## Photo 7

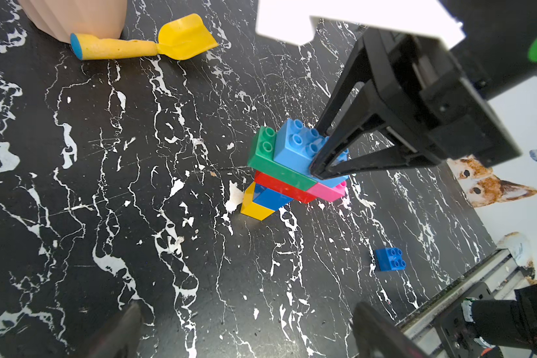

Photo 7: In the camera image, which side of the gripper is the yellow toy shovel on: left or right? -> left
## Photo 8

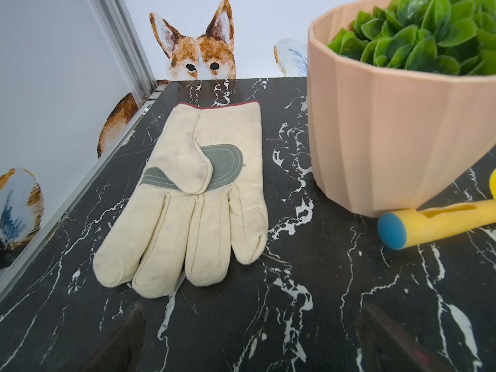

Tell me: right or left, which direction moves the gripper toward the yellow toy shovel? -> right
